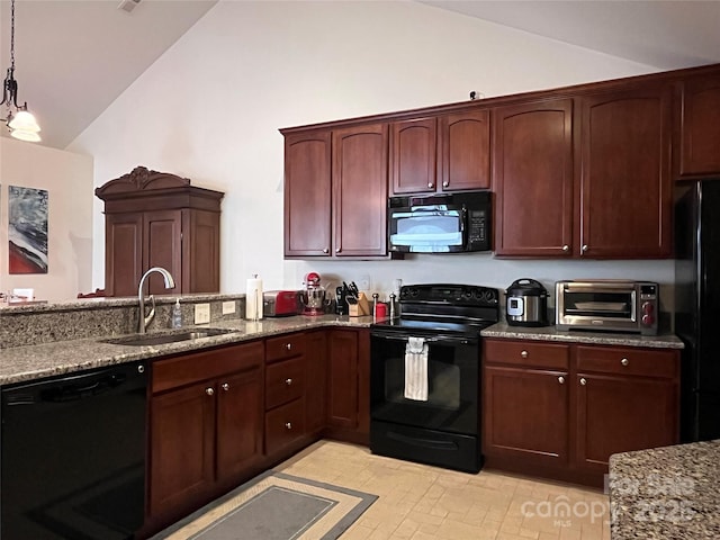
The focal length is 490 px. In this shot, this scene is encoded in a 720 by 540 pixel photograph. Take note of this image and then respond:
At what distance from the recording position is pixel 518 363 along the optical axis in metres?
2.99

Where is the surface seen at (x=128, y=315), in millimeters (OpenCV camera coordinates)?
(-1311, 258, 2750)

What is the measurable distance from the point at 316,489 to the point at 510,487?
115 centimetres

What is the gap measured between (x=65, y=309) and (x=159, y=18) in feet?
12.4

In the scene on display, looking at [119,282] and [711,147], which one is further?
[119,282]

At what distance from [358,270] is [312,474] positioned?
1744mm

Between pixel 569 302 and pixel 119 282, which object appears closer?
pixel 569 302

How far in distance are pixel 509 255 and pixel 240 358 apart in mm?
1867

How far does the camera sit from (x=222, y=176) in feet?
16.3

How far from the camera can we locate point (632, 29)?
2.83 meters

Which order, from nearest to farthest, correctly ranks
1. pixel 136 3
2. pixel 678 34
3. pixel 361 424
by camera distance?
pixel 678 34 → pixel 361 424 → pixel 136 3

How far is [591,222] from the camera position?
10.00 feet

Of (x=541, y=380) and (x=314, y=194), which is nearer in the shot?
(x=541, y=380)

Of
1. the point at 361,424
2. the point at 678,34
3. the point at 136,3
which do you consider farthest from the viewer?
the point at 136,3

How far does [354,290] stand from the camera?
4.05 m

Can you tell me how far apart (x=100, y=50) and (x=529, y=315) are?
487 centimetres

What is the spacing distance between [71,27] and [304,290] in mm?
3347

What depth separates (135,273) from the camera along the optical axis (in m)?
4.94

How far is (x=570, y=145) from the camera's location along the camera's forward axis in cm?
310

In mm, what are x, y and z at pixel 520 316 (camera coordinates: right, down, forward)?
(1069, 311, 3234)

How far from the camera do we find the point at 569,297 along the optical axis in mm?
3074

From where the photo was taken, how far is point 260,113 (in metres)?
4.75

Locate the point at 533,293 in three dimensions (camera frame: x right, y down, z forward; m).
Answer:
(1.15, 0.15, 3.21)
